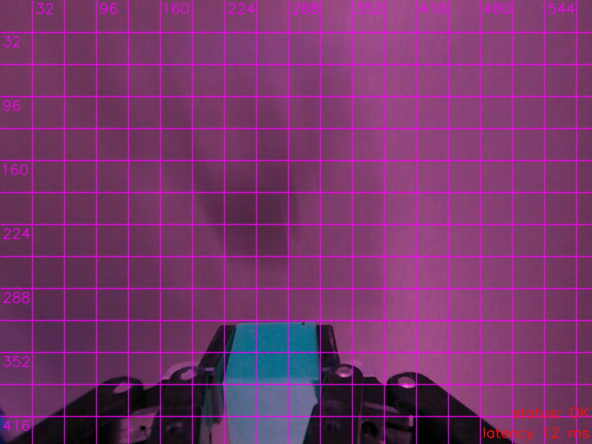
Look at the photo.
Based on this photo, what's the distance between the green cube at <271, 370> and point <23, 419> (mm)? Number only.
275
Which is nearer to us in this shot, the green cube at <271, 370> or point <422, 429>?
point <422, 429>
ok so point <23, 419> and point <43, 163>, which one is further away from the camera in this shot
point <23, 419>
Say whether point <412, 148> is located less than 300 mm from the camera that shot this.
yes
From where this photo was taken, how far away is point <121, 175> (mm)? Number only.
199
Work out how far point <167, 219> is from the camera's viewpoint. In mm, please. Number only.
207
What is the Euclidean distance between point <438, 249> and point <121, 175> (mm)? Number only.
182
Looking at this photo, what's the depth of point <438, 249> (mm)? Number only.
200
